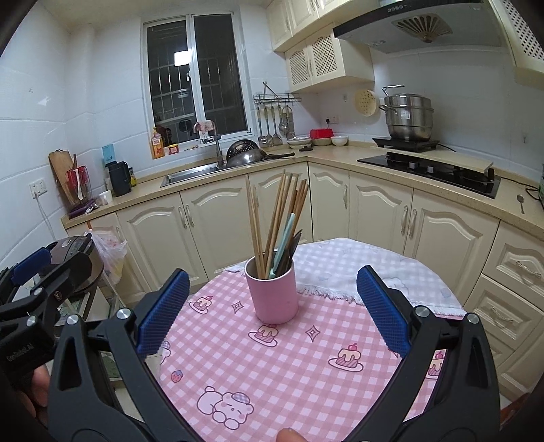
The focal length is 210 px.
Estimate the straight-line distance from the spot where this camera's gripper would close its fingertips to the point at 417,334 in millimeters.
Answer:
92

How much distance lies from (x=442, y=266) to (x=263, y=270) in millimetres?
782

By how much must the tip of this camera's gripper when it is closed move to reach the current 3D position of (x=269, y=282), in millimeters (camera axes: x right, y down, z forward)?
(-8, 71, 168)

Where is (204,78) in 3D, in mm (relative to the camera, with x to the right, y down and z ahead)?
(-608, -1152, 1510)

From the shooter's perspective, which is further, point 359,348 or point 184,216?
point 184,216

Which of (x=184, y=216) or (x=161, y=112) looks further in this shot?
(x=161, y=112)

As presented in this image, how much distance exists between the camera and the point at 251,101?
1.695m

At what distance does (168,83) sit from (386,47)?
170.1cm

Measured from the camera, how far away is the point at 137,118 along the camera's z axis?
1304mm

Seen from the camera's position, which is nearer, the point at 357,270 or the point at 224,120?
the point at 357,270

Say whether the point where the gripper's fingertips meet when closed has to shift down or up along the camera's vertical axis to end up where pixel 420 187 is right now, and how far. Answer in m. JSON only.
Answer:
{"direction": "up", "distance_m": 0.122}

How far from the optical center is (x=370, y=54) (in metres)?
1.126

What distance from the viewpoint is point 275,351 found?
0.282m

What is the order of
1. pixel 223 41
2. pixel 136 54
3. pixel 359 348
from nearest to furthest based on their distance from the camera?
pixel 359 348, pixel 136 54, pixel 223 41

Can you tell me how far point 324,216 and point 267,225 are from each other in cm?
39.7

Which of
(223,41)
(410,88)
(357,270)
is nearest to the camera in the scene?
(357,270)

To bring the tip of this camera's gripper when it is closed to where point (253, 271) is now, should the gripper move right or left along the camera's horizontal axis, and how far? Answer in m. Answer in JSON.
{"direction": "left", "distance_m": 0.036}

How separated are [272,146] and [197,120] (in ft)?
2.365

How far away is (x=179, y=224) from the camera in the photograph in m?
1.178

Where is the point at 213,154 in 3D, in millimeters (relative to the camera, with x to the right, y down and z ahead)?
(-512, -468, 1687)

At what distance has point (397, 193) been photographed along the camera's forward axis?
810 mm

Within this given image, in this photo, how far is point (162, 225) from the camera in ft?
3.720

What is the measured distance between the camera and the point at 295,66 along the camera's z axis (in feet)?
5.081

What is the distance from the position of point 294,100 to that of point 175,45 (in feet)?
4.150

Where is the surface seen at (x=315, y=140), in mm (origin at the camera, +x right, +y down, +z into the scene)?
(367, -619, 1789)

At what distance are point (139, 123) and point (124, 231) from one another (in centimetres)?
88.7

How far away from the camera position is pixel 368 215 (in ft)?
3.346
